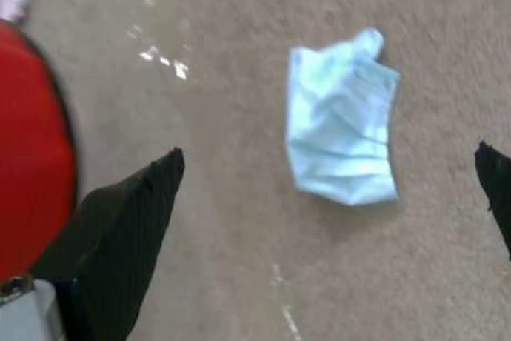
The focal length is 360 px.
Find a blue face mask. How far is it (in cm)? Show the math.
Position in the image: (340, 90)
Edges: (288, 115), (389, 117)
Apparent span = √((389 - 288)² + (117 - 115)²) = 101 px
Real span ≈ 7.8 cm
Depth = focal length × real span / apparent span = 360 × 7.8 / 101 = 27.8 cm
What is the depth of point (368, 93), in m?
0.276
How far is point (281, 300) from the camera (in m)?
0.313
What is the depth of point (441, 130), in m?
0.268
